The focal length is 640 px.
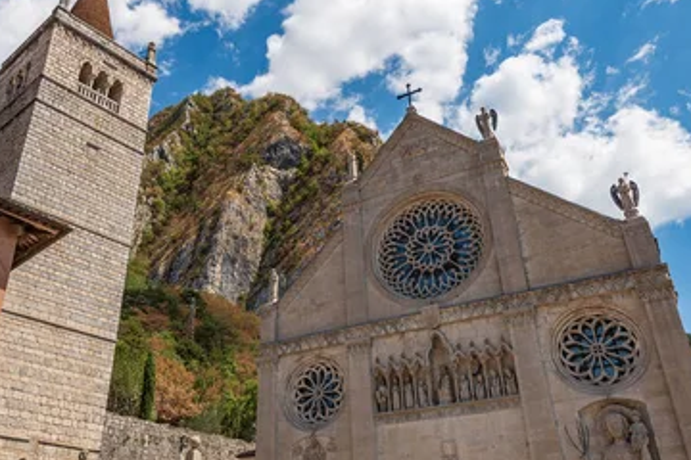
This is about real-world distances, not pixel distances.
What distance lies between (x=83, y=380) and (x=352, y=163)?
1154 cm

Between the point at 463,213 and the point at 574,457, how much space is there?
7.22 meters

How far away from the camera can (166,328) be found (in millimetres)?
49561

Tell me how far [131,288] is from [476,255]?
41.6 m

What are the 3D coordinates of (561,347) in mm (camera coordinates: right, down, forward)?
(5228, 2879, 16116)

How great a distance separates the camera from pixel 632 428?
564 inches

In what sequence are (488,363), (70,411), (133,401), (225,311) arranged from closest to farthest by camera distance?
(488,363) < (70,411) < (133,401) < (225,311)

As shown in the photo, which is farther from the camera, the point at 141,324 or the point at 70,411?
the point at 141,324

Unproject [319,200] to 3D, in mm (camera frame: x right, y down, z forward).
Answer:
(-2946, -3264, 69961)

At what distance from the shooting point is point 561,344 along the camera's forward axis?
16.2 metres

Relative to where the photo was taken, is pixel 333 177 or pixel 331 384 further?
pixel 333 177

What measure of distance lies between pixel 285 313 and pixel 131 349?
2212 cm

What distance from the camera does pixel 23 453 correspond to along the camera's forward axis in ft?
58.8

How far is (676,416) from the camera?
46.7 feet

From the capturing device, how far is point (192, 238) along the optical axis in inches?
2624

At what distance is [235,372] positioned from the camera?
160 ft

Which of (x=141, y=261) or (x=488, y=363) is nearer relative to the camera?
(x=488, y=363)

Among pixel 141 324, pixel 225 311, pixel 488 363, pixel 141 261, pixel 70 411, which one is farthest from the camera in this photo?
pixel 141 261

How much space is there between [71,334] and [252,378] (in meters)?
30.1

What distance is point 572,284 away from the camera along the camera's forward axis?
1625 cm

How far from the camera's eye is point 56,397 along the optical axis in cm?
1938

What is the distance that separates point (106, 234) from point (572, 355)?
640 inches

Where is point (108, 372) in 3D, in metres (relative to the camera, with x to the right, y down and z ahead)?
(-8.20, 4.94, 21.50)
